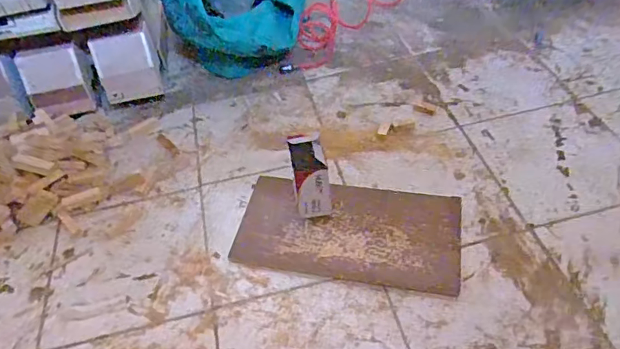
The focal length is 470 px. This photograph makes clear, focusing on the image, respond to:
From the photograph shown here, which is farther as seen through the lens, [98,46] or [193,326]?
[98,46]

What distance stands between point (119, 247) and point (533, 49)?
3.593 feet

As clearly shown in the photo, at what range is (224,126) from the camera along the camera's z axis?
115.3cm

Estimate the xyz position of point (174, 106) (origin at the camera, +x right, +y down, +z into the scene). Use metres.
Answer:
(-0.353, -0.175, 1.222)

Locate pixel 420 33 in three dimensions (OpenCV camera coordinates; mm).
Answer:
(305, -386, 1294)

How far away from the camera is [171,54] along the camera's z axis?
4.218 ft

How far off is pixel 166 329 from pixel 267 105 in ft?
1.985

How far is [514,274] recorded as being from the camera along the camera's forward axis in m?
0.818

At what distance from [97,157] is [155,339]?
46.7 centimetres

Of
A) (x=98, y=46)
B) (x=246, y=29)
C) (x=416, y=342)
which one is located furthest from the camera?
(x=246, y=29)

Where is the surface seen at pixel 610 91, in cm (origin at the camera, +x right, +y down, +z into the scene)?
(69.0, -19.0, 108.0)

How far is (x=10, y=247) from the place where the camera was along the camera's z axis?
947mm

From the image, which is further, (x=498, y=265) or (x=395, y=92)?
(x=395, y=92)

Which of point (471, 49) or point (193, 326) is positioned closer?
point (193, 326)

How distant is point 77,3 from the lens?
1018 mm

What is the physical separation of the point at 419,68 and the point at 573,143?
1.354 feet

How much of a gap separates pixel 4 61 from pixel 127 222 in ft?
1.604

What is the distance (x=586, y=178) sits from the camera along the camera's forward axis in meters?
0.936

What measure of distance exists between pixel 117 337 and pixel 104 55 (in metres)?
0.663

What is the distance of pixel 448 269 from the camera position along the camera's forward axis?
827 mm

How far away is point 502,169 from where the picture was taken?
0.975m

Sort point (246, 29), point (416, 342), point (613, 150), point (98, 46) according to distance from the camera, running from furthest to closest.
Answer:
point (246, 29), point (98, 46), point (613, 150), point (416, 342)

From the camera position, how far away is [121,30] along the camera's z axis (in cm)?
109.5
